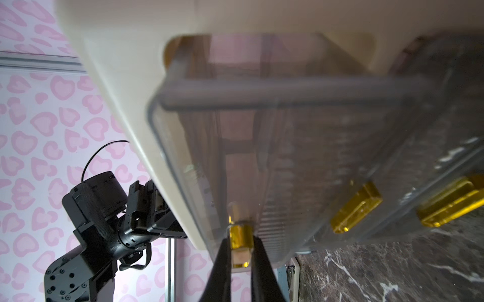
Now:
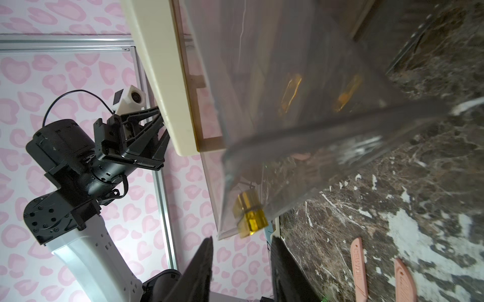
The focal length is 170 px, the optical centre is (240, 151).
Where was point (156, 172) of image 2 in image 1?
hidden
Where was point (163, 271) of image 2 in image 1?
out of view
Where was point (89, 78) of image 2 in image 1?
hidden
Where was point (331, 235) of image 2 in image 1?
out of view
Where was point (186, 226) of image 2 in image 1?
[191, 266]
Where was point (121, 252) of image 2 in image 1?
[120, 282]
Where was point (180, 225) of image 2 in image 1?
[185, 264]
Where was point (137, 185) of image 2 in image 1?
hidden
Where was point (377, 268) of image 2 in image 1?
out of view
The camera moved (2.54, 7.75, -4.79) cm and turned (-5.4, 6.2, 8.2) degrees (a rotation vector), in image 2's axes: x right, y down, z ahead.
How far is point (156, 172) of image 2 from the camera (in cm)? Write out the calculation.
Match in image 1: hidden, so can't triangulate
Estimated depth: about 60.5 cm
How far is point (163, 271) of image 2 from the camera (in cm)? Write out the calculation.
Match in image 1: out of view, so can't triangulate
Estimated depth: about 37.1 cm
